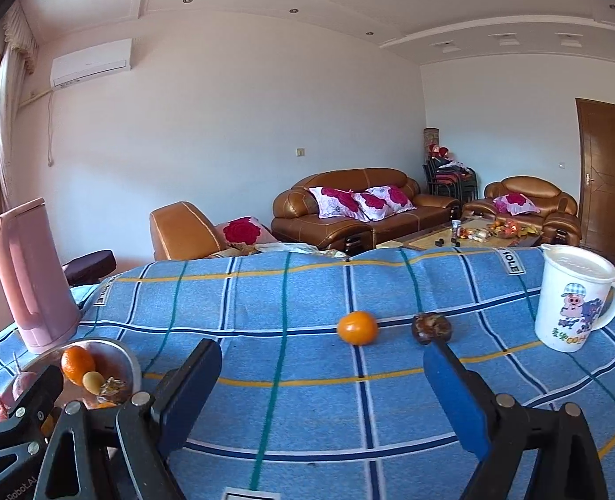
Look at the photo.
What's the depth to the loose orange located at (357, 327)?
0.26 meters.
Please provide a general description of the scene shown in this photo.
The photo shows a living room with pale walls, brown sofas and patterned cushions in the background. In the foreground, a surface covered with a blue checked cloth holds a pink kettle, a metal bowl of assorted items, a white mug and two loose round items, one orange and one dark brown. Black gripper parts are visible along the lower edge of the view.
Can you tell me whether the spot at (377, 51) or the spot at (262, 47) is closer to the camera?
The spot at (262, 47).
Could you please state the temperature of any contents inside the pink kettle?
The temperature of any contents of the kettle cannot be determined from the photo.
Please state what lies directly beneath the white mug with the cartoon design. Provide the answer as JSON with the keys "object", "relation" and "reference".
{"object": "white mug", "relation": "on", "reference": "blue checked cloth"}
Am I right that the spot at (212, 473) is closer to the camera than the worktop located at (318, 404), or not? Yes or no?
Yes.
